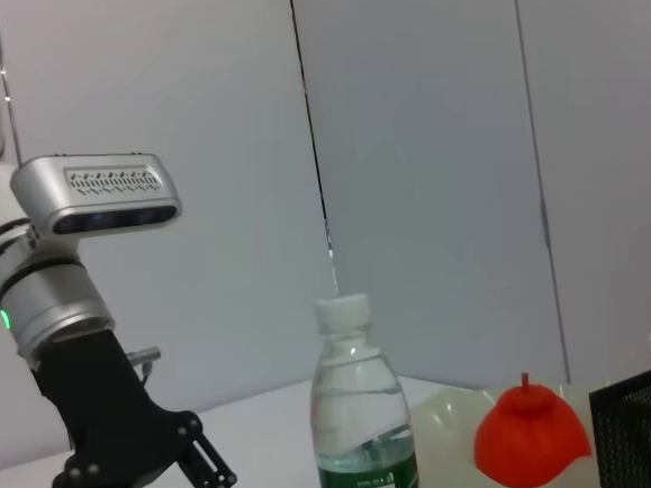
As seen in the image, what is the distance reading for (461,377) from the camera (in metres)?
0.82

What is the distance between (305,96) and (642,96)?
1.750 ft

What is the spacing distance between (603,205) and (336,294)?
0.47 m

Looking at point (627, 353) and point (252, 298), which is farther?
point (252, 298)

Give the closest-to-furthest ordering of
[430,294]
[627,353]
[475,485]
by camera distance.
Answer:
[475,485] < [627,353] < [430,294]

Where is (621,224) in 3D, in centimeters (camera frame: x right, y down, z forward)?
(26.7, -1.8, 61.8)

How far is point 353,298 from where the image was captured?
1.288ft

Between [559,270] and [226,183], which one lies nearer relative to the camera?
[559,270]

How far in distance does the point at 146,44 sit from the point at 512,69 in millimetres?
481

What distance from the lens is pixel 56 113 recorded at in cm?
84.8

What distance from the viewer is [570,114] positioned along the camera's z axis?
64.5 centimetres

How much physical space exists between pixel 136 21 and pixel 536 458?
28.60 inches

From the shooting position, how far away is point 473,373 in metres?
0.81

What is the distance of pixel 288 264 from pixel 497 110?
396mm

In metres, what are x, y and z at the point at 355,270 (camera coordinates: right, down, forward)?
(0.044, 0.038, 0.981)

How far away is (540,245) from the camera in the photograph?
69.8cm

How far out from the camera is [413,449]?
396mm

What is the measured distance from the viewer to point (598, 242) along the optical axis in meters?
0.64

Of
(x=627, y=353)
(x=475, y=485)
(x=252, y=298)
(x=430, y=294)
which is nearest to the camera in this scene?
(x=475, y=485)

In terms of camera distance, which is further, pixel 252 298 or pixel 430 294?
pixel 252 298

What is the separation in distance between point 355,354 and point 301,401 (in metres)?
0.51

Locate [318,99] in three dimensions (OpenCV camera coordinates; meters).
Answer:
(-0.010, -0.209, 0.991)

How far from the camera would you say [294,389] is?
3.107 feet
